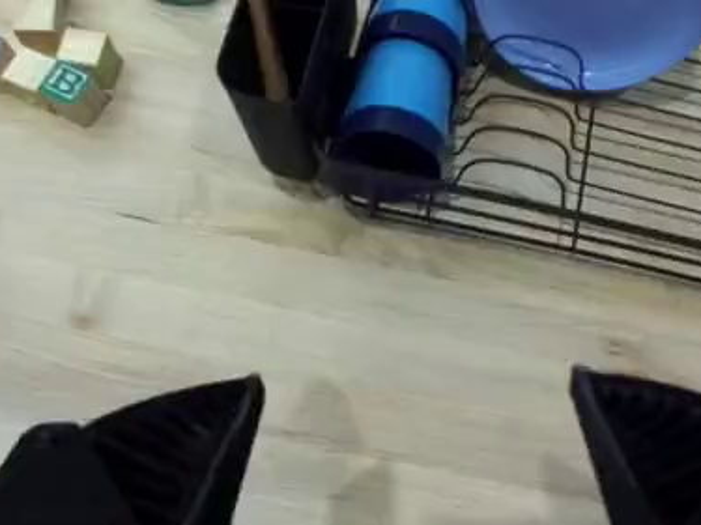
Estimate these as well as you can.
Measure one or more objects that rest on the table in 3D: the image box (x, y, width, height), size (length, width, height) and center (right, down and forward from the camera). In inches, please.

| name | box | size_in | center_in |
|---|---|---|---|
| wooden letter block | [41, 62, 71, 65] | [1.3, 1.3, 1.2] | [-8.0, -4.7, 21.4] |
| wooden letter block | [2, 49, 54, 61] | [1.3, 1.2, 1.2] | [-9.2, -5.2, 21.6] |
| wooden letter block | [56, 28, 67, 62] | [1.5, 1.2, 1.2] | [-7.7, -6.0, 21.9] |

